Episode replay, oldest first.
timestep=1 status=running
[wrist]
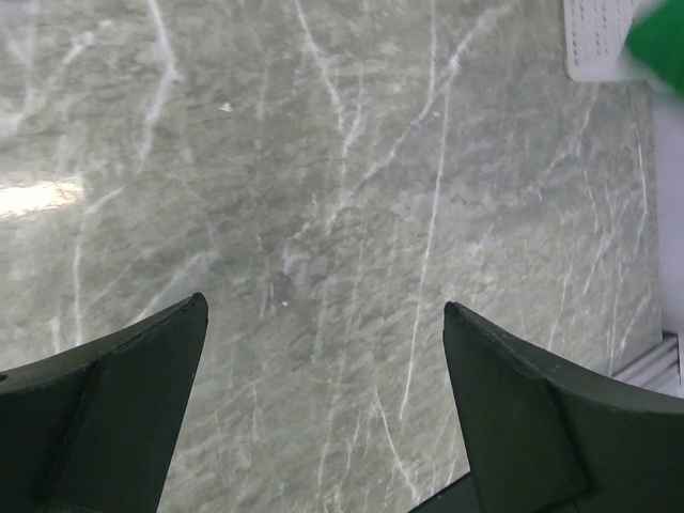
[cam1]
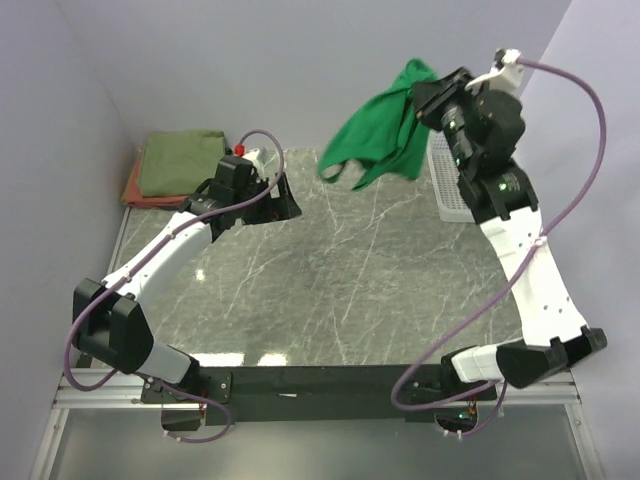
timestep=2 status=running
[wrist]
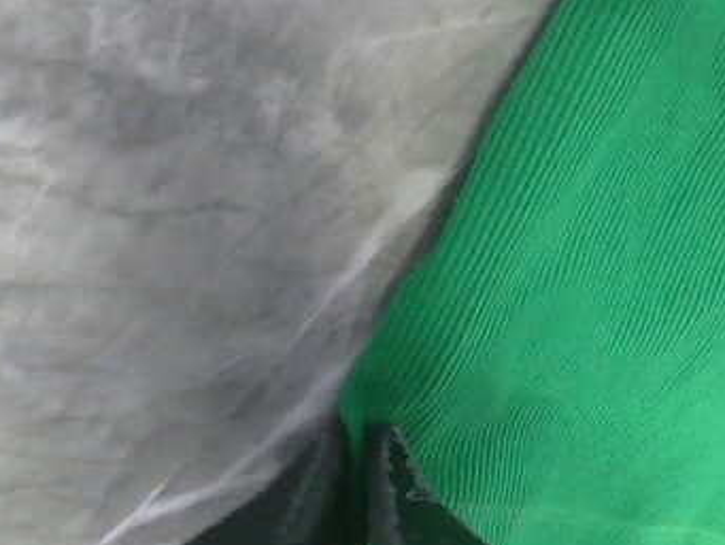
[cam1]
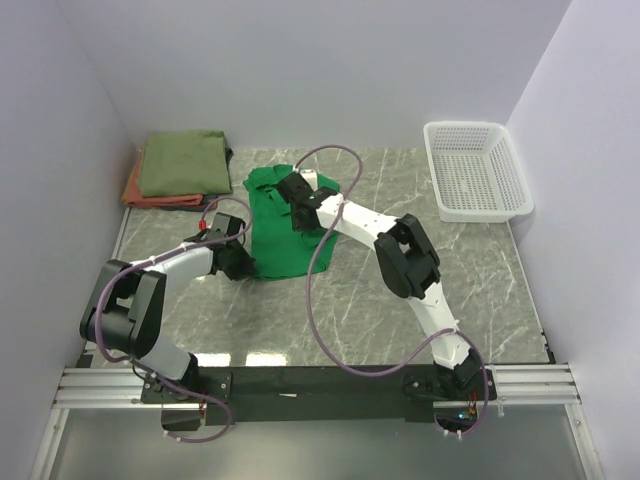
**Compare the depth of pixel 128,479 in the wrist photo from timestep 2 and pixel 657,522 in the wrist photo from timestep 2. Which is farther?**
Pixel 657,522 in the wrist photo from timestep 2.

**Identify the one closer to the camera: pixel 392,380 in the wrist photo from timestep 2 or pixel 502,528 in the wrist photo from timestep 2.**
Pixel 392,380 in the wrist photo from timestep 2.

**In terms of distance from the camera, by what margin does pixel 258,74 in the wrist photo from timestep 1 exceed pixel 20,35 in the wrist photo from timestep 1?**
0.069 m.

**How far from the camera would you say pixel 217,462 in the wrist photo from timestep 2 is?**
0.143 m.

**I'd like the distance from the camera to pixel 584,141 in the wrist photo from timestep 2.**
0.135 m.

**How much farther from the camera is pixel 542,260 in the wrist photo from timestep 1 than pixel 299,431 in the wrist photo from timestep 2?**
0.349 m.

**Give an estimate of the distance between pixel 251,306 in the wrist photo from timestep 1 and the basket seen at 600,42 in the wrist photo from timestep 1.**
0.457 m.

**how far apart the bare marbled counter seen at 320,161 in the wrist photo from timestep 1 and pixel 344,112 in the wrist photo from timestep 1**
0.049 m.

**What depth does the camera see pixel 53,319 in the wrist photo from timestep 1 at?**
0.269 m.

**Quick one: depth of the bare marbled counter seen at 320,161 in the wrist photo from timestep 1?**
0.348 m.

